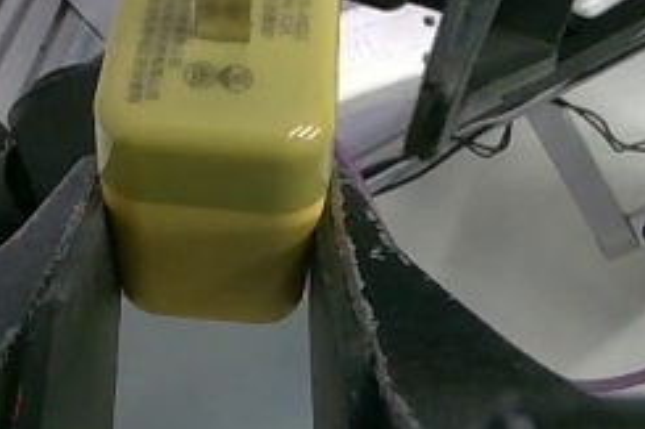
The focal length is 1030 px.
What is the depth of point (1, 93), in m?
0.68
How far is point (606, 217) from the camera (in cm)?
82.9
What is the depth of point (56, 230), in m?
0.12
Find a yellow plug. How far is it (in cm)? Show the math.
Position in the image: (219, 111)
Endpoints: (102, 78), (336, 92)
Span in pixels = √((336 − 102)² + (92 − 78)²) = 234 px
Actual span ≈ 2.6 cm
Depth = focal length × actual span ÷ span in pixels = 1030 × 2.6 ÷ 234 = 11.4 cm
